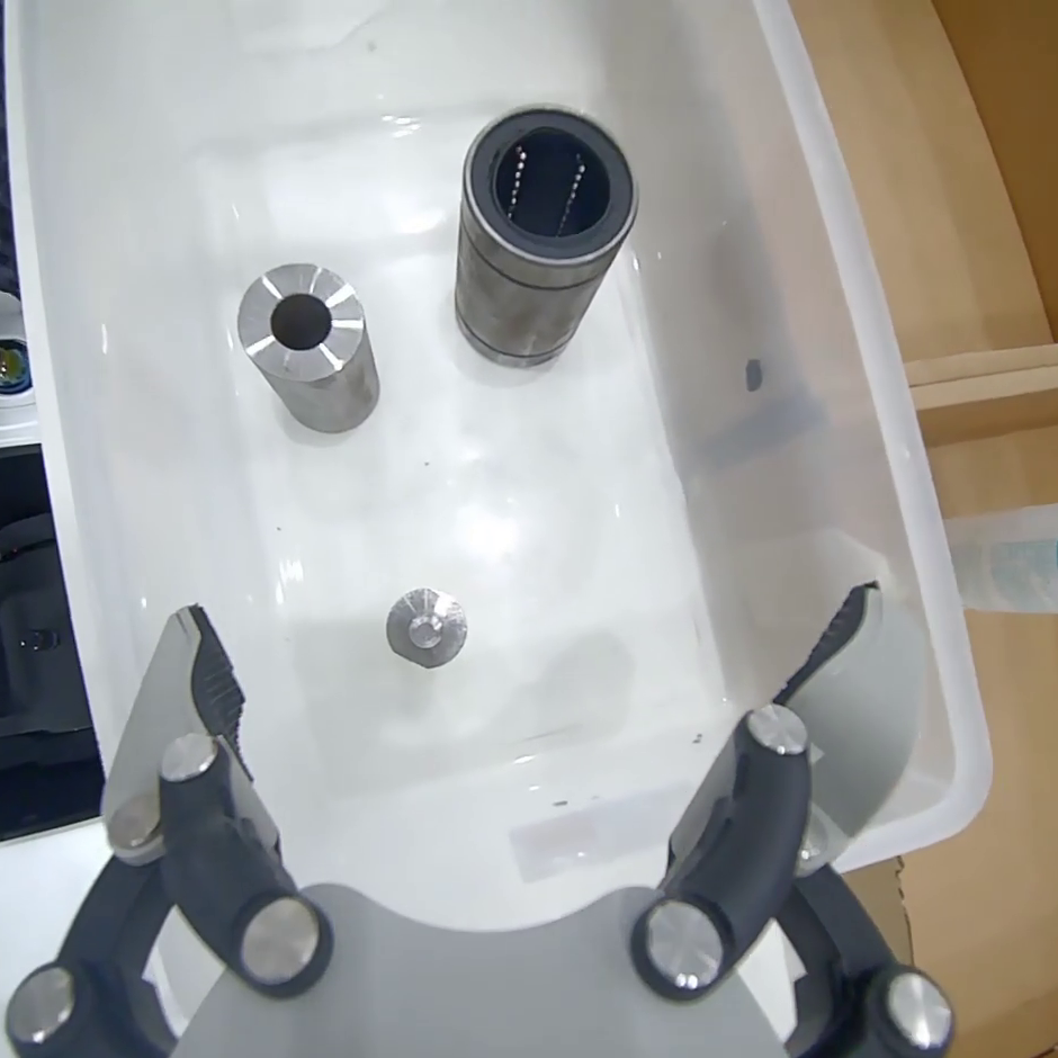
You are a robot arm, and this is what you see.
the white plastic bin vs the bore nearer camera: the white plastic bin
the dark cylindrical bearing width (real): 5 centimetres
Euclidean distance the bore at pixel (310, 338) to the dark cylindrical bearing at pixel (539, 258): 8 centimetres
